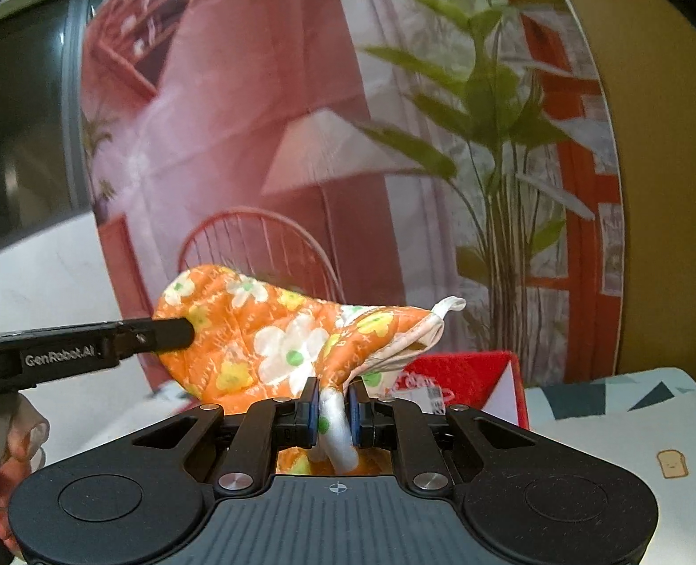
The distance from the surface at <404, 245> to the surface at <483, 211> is 0.141 meters.
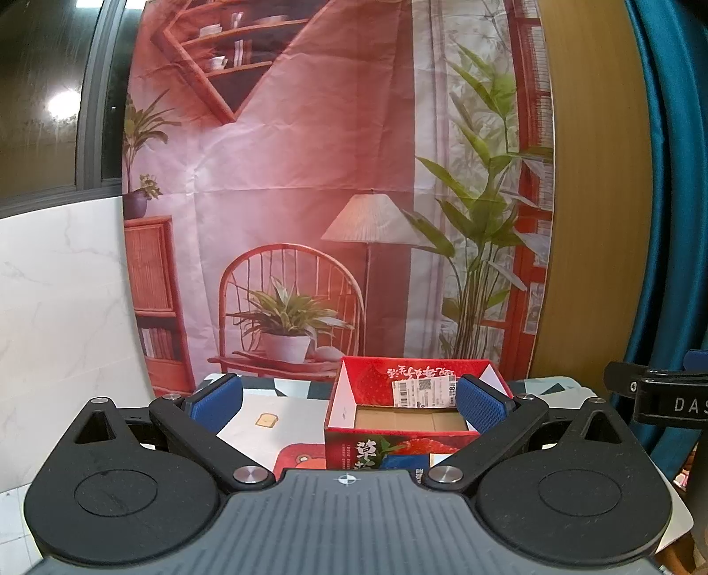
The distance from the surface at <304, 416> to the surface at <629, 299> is 0.886 meters.
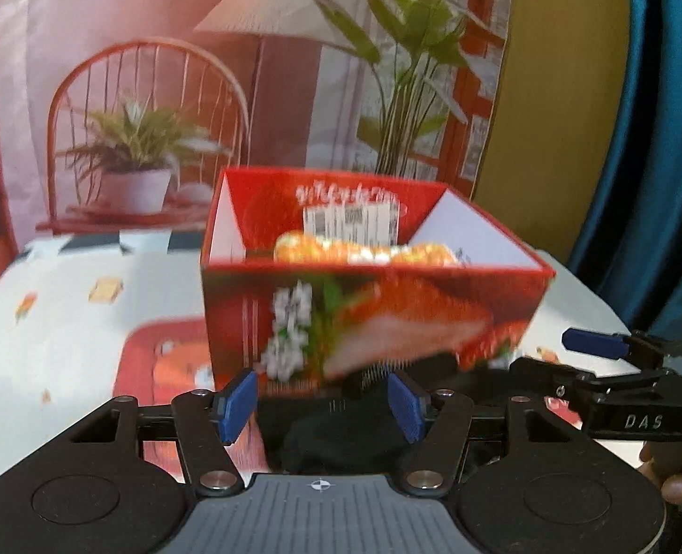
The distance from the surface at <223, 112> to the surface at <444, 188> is 0.406 meters.
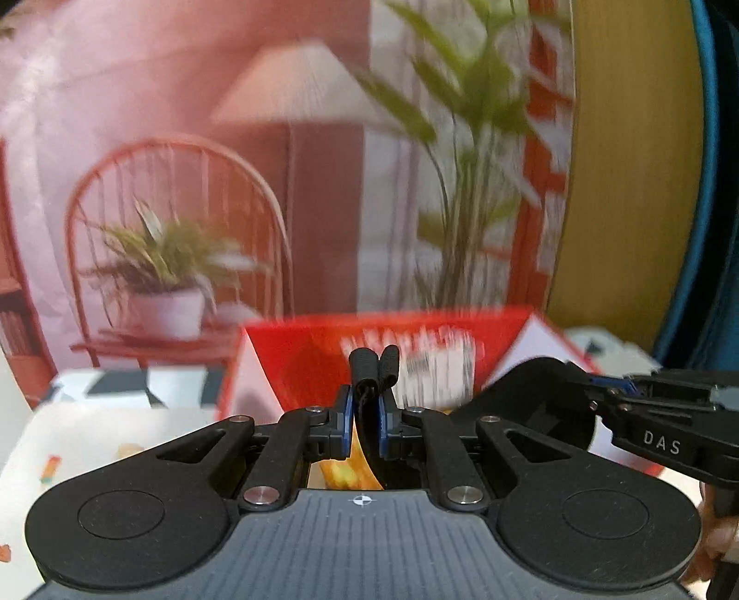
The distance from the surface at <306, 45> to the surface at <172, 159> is 0.259 meters.
